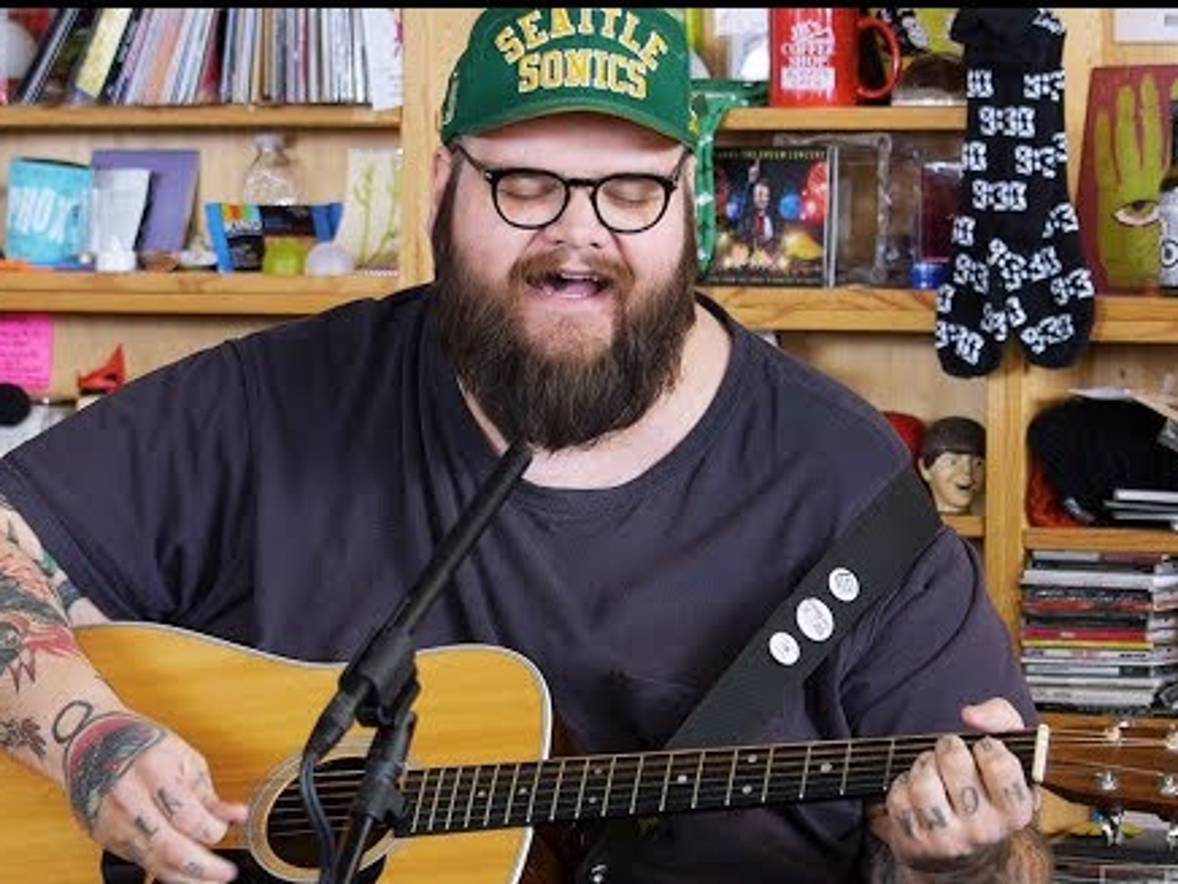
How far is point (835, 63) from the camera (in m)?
3.660
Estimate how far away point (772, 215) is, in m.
3.723
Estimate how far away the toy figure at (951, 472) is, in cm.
369.9
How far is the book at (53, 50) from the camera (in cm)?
404.7
